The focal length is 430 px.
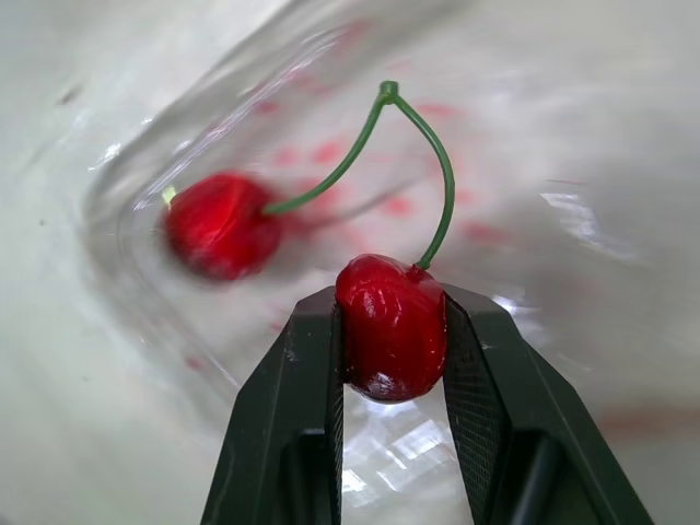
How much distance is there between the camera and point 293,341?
0.239 ft

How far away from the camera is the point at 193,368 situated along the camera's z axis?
0.428 ft

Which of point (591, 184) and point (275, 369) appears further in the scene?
point (591, 184)

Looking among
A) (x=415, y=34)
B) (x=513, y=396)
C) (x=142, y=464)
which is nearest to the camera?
(x=513, y=396)

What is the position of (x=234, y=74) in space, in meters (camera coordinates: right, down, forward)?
(-0.031, -0.049, 0.111)

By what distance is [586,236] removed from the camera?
0.11 meters

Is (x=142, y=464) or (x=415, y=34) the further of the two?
(x=142, y=464)

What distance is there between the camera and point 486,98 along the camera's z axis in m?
0.11

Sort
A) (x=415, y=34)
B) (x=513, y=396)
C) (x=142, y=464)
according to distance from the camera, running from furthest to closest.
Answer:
1. (x=142, y=464)
2. (x=415, y=34)
3. (x=513, y=396)

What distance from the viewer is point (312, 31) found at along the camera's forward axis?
10.7 centimetres

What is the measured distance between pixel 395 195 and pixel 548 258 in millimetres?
45

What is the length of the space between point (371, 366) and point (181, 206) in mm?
68

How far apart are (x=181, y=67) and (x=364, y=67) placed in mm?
48

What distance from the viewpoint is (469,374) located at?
7.4 centimetres

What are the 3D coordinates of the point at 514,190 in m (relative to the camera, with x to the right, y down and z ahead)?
(0.043, -0.019, 0.113)

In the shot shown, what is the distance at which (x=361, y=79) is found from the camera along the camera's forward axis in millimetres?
110

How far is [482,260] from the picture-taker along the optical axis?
0.12 meters

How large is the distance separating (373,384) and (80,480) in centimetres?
12.0

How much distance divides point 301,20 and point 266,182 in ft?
0.14

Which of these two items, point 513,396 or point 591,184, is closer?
point 513,396

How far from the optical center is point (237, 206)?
0.11 metres

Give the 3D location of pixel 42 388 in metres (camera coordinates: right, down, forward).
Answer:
(-0.098, 0.040, 0.134)

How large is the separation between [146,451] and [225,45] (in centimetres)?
12.5
